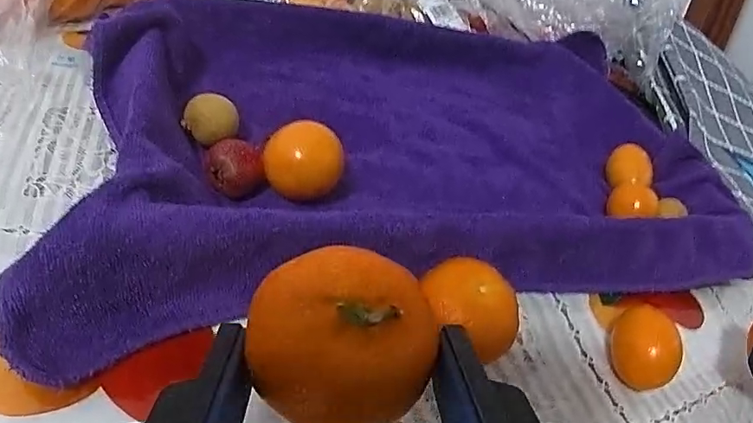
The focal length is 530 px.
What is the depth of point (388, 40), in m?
0.35
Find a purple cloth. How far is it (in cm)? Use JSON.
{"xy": [477, 144], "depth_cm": 30.5}
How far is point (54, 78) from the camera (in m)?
0.27
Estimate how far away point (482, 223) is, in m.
0.19
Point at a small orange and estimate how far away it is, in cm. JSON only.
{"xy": [304, 159], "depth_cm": 21.3}
